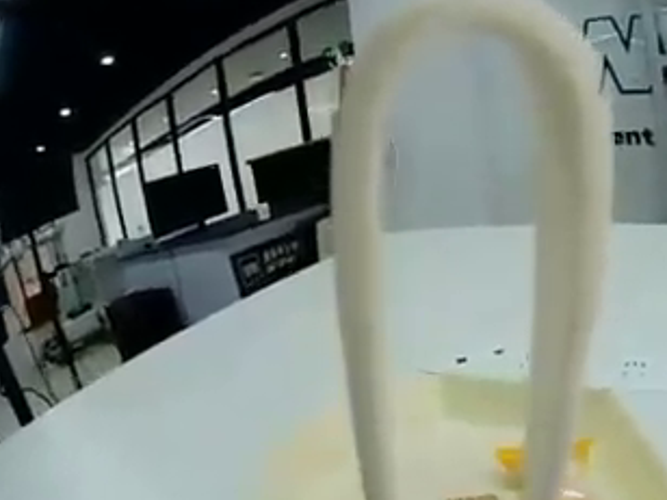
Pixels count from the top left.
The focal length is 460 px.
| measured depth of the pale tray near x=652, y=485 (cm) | 14.3 |
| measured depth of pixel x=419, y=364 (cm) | 39.2 |
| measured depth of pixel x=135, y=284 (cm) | 272.3 |
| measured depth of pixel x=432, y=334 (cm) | 45.4 |
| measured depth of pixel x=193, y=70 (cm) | 426.8 |
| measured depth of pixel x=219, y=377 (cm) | 47.6 |
